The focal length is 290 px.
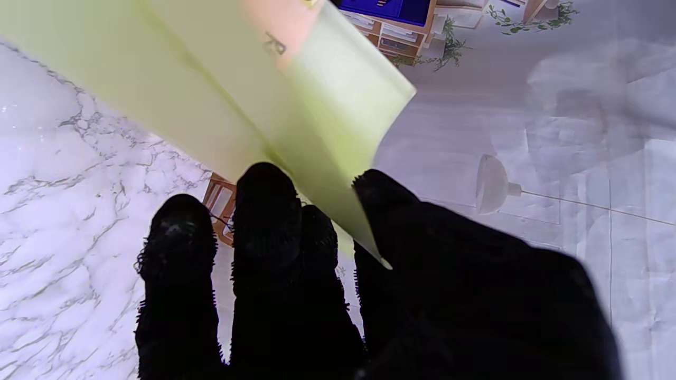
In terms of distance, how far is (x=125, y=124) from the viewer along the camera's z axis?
0.313 m

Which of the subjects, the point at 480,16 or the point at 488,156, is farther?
the point at 480,16

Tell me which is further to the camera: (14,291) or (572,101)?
(572,101)

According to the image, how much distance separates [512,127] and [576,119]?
0.156 meters

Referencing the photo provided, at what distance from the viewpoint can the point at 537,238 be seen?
603 mm

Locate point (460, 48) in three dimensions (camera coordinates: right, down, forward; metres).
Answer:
(0.378, -0.423, 0.835)

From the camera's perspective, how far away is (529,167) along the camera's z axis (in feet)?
2.157

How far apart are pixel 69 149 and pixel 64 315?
177 mm

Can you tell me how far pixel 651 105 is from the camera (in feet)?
2.319

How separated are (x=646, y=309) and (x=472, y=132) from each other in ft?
1.611

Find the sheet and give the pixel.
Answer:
(296, 105)

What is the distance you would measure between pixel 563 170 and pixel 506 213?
17.7 cm

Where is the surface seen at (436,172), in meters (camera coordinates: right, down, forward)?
(0.248, -0.050, 0.679)

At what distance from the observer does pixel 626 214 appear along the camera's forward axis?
61.2 cm

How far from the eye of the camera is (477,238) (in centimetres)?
6.0

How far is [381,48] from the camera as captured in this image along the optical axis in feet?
2.738

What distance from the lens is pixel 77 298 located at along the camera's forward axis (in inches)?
12.07

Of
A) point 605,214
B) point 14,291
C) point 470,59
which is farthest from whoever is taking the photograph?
point 470,59
